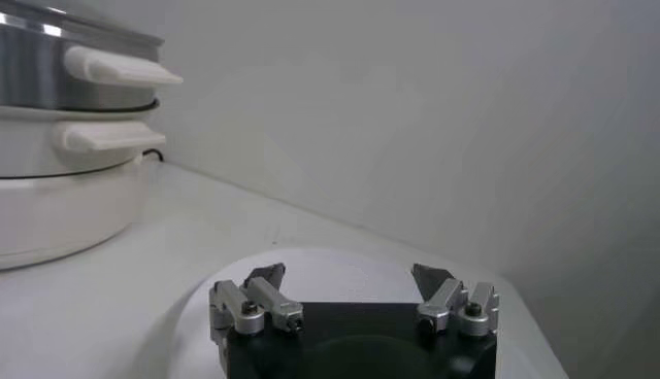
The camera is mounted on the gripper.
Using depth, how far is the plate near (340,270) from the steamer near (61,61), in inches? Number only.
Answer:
13.0
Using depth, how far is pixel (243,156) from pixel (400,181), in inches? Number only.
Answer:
11.1
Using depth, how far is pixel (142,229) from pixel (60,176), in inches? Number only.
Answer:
5.3
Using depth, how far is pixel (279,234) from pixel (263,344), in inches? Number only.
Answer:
14.3
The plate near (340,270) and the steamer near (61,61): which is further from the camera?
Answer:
plate
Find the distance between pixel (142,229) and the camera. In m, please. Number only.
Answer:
0.415
